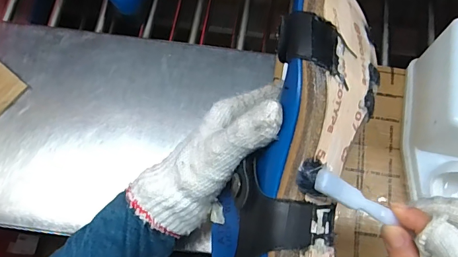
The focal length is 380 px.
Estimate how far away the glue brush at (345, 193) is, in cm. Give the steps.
Edge pixels: (303, 161), (395, 225)
True size parallel to the image plane ≈ 6.9 cm
Size in the image = √((395 - 303)² + (225 - 161)²) = 112 px
Depth = focal length × true size / size in the image = 380 × 6.9 / 112 = 23.4 cm
